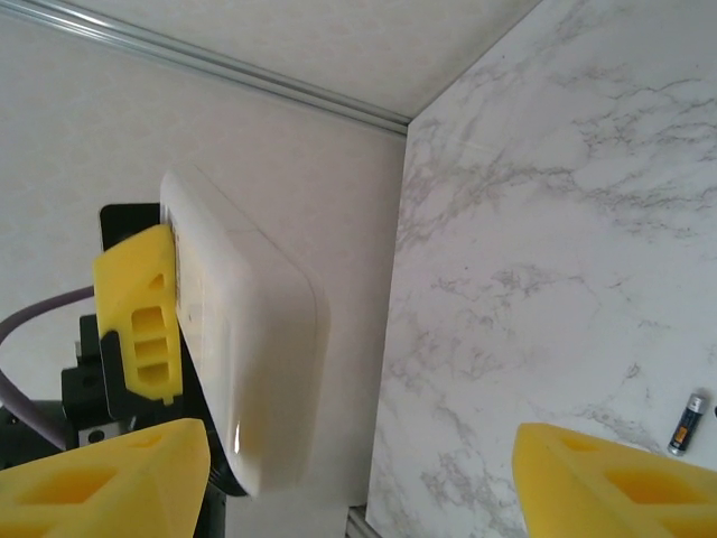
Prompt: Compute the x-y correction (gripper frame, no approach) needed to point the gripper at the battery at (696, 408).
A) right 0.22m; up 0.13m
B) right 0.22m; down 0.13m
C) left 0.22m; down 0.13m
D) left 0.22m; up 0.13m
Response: B

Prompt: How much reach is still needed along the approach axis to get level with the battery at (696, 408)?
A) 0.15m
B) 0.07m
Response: A

